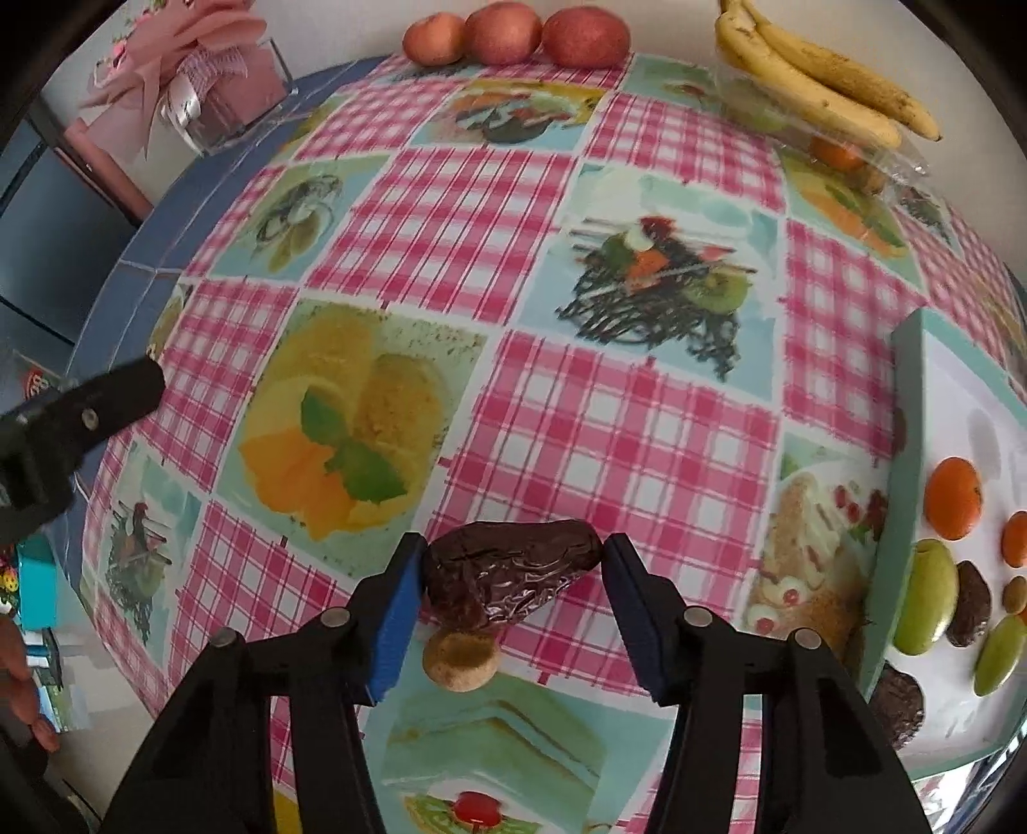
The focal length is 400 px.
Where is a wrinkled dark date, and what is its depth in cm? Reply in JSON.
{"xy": [490, 575], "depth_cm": 10.4}
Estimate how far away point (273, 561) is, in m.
0.151
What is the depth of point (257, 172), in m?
0.248
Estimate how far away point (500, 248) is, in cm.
17.7
